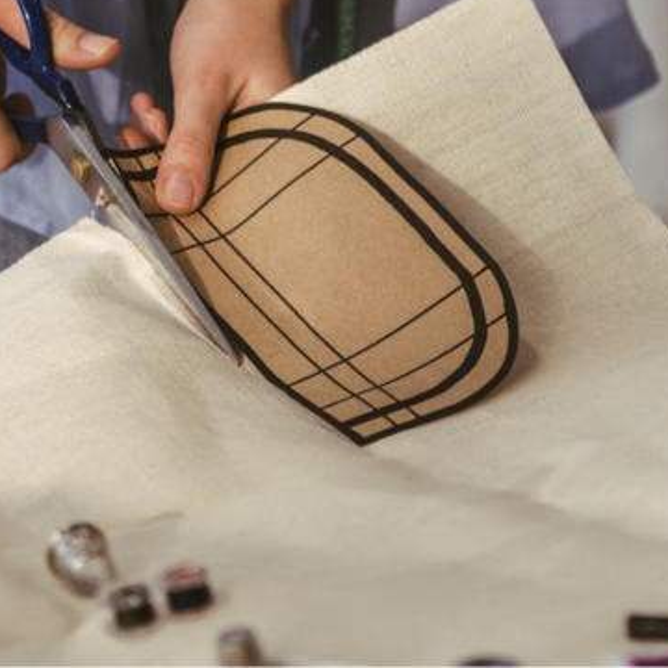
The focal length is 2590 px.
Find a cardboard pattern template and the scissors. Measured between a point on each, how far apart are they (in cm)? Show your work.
Cardboard pattern template: pixel (338, 271), depth ≈ 106.1 cm
Scissors: pixel (80, 125), depth ≈ 108.5 cm
Gap in the image plane ≈ 12.4 cm
Depth gap = 108.5 - 106.1 = 2.4 cm
Total distance = √(gap in the image plane² + depth gap²) = √(12.4² + 2.4²) = 12.6 cm
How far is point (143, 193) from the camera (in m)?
1.093
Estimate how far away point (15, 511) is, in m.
0.951
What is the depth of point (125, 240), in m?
1.080
